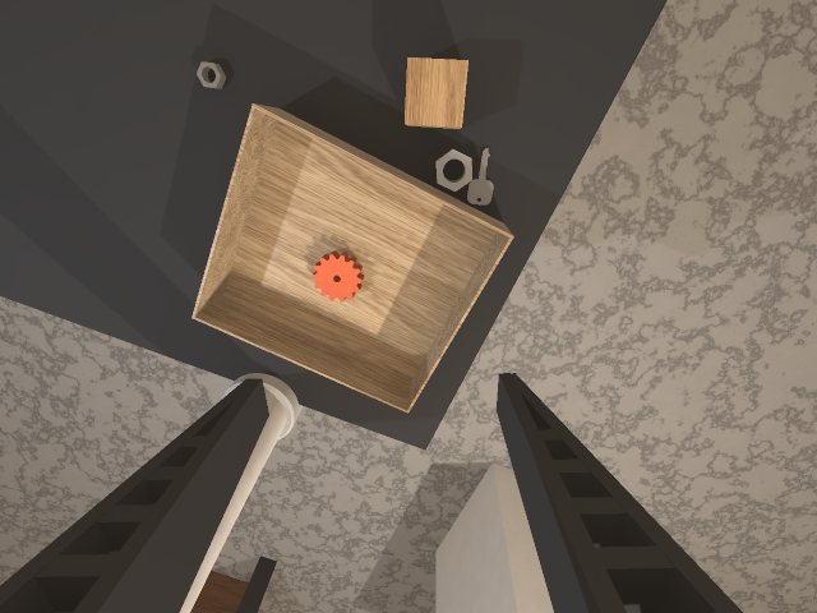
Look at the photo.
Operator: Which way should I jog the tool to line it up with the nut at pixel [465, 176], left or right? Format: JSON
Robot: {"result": "right"}
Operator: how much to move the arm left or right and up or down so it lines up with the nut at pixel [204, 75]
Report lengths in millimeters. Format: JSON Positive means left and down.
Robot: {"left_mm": 176, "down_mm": -115}
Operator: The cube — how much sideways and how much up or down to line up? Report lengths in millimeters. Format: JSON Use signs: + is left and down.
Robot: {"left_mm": -28, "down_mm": -97}
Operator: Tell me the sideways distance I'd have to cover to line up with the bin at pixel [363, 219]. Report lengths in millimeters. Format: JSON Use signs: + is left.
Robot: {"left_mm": 39}
